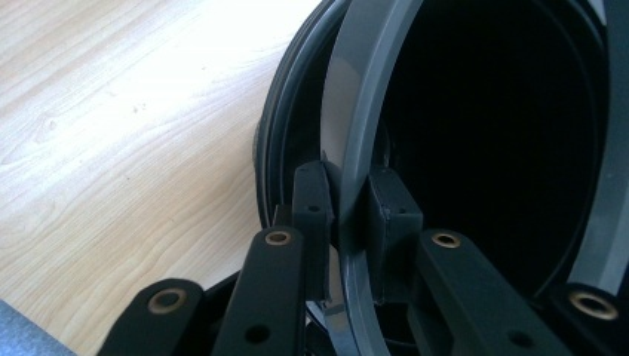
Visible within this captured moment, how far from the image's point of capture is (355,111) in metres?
0.090

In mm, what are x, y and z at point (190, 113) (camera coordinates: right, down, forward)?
(-148, -77, 384)

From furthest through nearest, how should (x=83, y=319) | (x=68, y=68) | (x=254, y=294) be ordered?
(x=83, y=319), (x=68, y=68), (x=254, y=294)

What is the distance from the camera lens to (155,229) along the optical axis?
38.8 cm

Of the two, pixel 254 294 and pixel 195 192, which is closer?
pixel 254 294

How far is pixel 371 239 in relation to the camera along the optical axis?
0.089 m

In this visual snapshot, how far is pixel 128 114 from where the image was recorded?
14.36 inches

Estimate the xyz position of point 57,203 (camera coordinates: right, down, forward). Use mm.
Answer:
(-286, 29, 355)

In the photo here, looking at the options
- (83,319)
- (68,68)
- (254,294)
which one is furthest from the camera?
(83,319)

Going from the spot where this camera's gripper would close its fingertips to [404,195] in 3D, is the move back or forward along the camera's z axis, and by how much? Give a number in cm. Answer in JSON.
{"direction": "back", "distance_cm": 2.6}

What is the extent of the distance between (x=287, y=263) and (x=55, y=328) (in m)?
0.450

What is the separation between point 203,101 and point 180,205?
129 millimetres

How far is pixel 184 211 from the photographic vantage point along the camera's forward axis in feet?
1.295

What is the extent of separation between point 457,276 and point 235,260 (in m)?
0.392

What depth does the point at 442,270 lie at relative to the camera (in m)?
0.062

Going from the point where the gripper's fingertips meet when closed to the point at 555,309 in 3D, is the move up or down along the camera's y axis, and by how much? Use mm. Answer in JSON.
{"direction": "down", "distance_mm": 22}

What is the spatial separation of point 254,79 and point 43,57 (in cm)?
21.9

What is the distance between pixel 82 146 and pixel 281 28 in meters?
0.268

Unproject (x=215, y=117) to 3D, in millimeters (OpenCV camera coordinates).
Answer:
(-120, -73, 392)

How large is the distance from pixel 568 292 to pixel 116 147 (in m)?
0.413

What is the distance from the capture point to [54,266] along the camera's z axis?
1.184ft

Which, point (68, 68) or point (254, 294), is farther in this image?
point (68, 68)

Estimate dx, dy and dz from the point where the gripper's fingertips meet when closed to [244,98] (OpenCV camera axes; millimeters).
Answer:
(-97, -100, 288)

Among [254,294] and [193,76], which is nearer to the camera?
[254,294]

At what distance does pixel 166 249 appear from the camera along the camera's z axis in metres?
0.394

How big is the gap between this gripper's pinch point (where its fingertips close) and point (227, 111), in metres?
0.318

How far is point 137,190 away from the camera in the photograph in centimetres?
37.7
